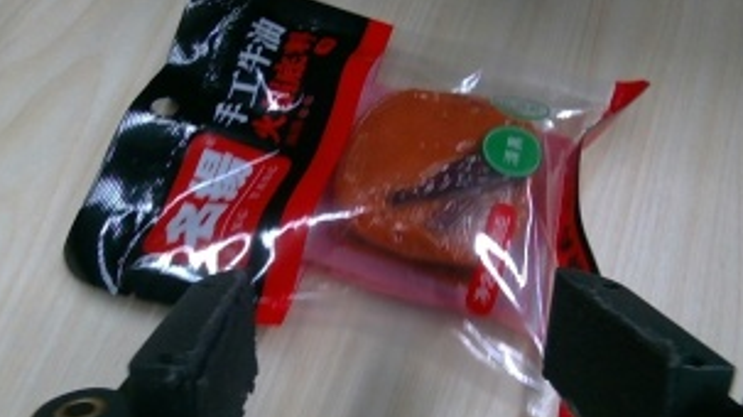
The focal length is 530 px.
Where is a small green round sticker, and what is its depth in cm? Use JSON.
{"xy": [511, 153], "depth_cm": 15.4}
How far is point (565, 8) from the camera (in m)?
0.204
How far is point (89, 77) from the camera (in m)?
0.177
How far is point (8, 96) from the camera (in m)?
0.172
